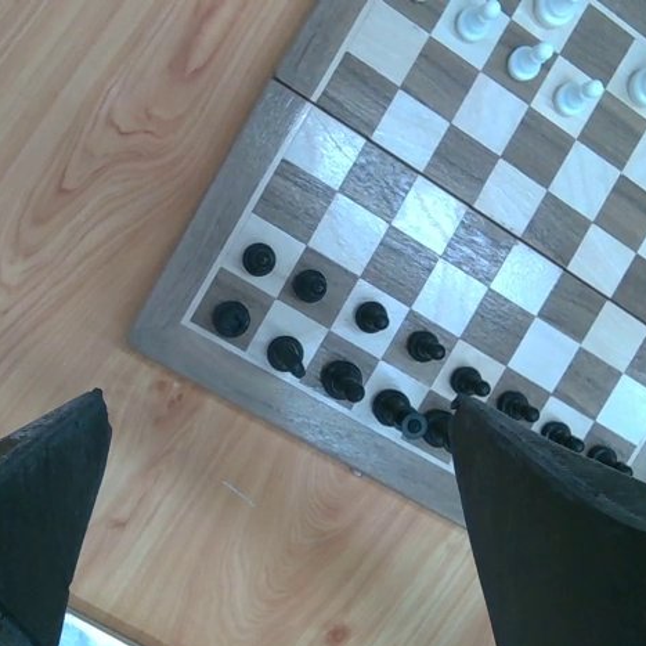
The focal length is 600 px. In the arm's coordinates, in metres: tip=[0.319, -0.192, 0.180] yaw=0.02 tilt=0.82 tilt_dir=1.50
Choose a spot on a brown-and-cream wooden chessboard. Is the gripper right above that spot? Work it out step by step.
Brown-and-cream wooden chessboard: at (569, 241)
Spot straight below the gripper: (250, 352)
Offset right in the picture ~ 0.164 m
Offset up in the picture ~ 0.058 m
Picture right, in the arm's axes = (cos(yaw), sin(yaw)) = (cos(0.02), sin(0.02)) = (1.000, 0.020)
Picture up, in the arm's axes = (-sin(yaw), cos(yaw)) = (-0.020, 1.000)
Move = offset right * picture right + offset up * picture up = 0.164 * (1.000, 0.020) + 0.058 * (-0.020, 1.000) = (0.163, 0.061) m
Goal = tip + move = (0.319, -0.192) + (0.163, 0.061) = (0.482, -0.131) m
Distance to move = sqrt(0.163**2 + 0.061**2) = 0.174 m
Lined up (within 0.02 m)? 0.174 >= 0.02, so no
